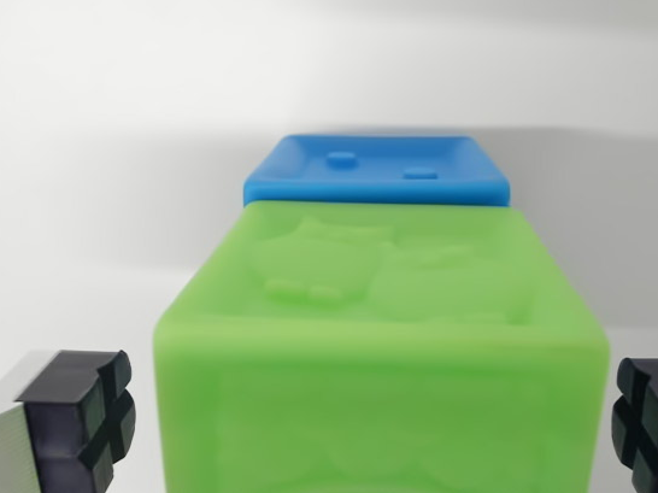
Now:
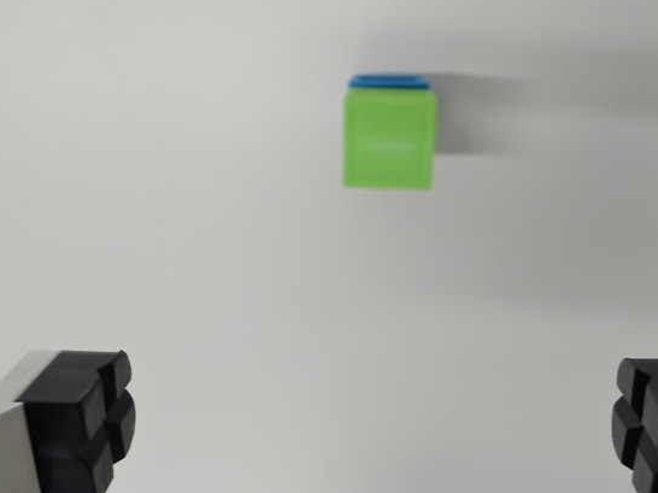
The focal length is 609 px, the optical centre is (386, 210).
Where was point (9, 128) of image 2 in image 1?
out of view
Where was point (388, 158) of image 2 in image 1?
out of view
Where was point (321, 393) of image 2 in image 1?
out of view
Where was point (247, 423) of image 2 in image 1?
out of view
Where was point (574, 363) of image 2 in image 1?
out of view
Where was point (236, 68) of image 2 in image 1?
out of view
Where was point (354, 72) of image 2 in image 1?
[284, 127]
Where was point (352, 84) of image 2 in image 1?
[250, 191]
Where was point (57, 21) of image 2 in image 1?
out of view
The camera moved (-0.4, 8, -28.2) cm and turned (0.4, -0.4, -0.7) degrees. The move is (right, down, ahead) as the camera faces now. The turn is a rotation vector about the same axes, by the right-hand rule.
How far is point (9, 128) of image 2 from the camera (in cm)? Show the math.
Same point in image 1: out of view, so can't triangulate
Depth ≈ 47.0 cm
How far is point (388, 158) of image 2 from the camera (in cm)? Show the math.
Same point in image 1: out of view, so can't triangulate
Depth ≈ 36.2 cm
